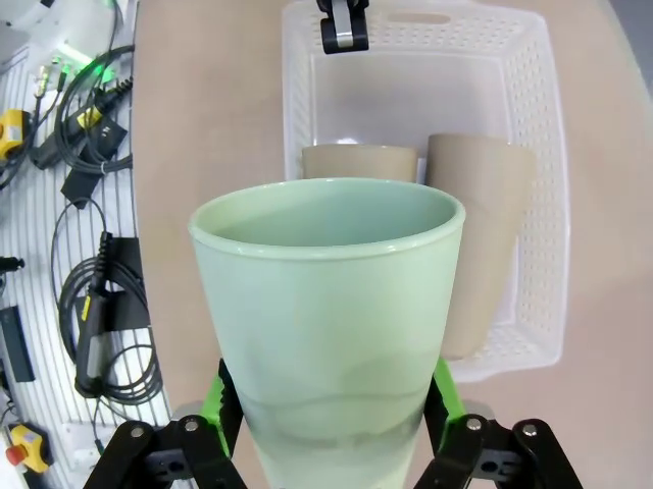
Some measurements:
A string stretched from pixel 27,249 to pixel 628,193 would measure 0.911 m.
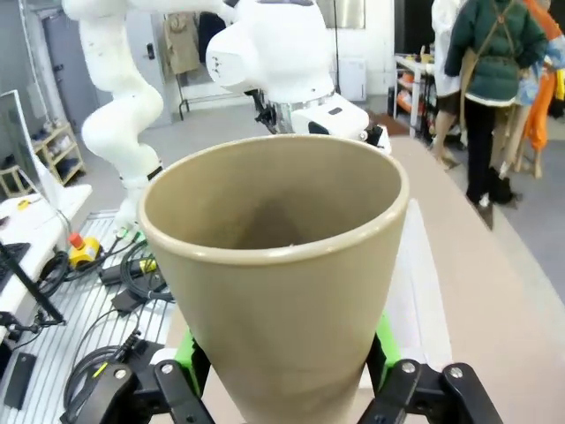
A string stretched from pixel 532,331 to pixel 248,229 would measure 0.486 m.
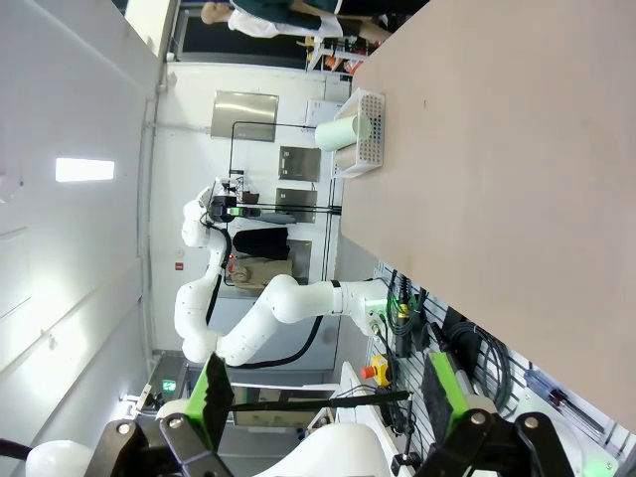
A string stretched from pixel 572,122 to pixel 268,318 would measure 0.932 m.
